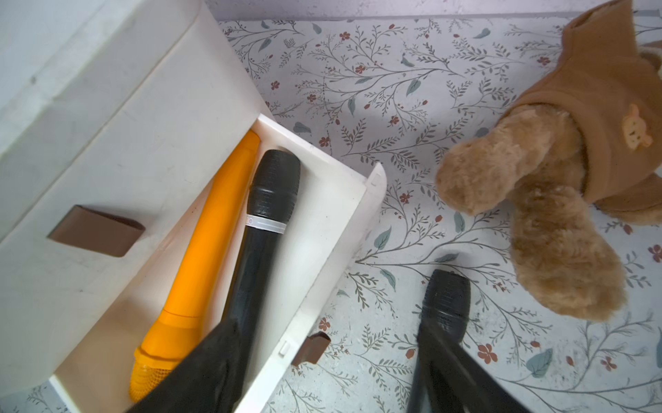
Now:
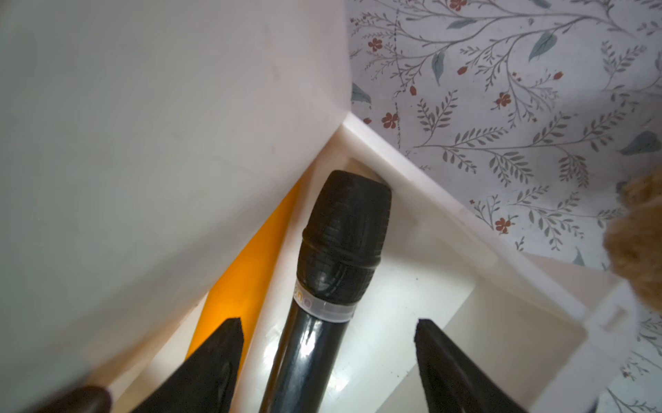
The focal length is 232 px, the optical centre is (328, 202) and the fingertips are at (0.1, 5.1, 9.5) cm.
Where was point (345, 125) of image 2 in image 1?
[259, 120]
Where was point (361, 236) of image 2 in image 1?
[280, 182]
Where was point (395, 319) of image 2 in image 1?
[318, 235]
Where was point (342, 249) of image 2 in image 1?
[269, 190]
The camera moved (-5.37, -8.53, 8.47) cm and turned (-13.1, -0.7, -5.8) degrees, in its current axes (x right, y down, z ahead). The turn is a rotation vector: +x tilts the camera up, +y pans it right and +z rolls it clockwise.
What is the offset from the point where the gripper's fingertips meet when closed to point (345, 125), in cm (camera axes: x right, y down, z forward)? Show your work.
Match in image 1: (259, 120)
Lens distortion: small
Corrected for the turn = (259, 120) rotated by (13.1, 0.7, 5.8) degrees = (266, 47)
Disparity in x = 266 - 345 = -79 px
Pixels from centre = 266 - 328 = -62 px
Depth = (focal length * move right - pixels from centre * move ahead) / disparity = (232 * (-5.37) - (-62) * 8.47) / (-79) = (-1245.84 - (-525.14)) / (-79) = -720.7 / (-79) = 9.1 cm
Right of the camera: about 0.7 cm
Down from the camera: about -2.8 cm
From the fingertips = (right, down, depth) - fingertips = (0.7, -2.8, 9.1) - (0.1, 5.1, 9.5) = (0.6, -7.9, -0.4) cm
Would closing now pinch that exact spot? no
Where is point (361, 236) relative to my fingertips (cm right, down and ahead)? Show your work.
Match in image 1: (280, 182)
Lens distortion: small
Corrected for the turn = (280, 182) rotated by (13.1, 0.7, 5.8) degrees = (286, 122)
Disparity in y = 122 - 236 = -114 px
Pixels from centre = 122 - 202 = -80 px
Depth = (focal length * move down - pixels from centre * move ahead) / disparity = (232 * (-8.53) - (-80) * 8.47) / (-114) = (-1978.96 - (-677.6)) / (-114) = -1301.36 / (-114) = 11.4 cm
Right of the camera = (x - centre x) * depth / focal length = (361 - 328) * 11.4 / 232 = 1.6 cm
Down from the camera = (y - centre y) * depth / focal length = (236 - 202) * 11.4 / 232 = 1.7 cm
From the fingertips = (right, down, depth) - fingertips = (1.6, 1.7, 11.4) - (0.1, 5.1, 9.5) = (1.5, -3.4, 1.9) cm
Would closing now pinch that exact spot? no
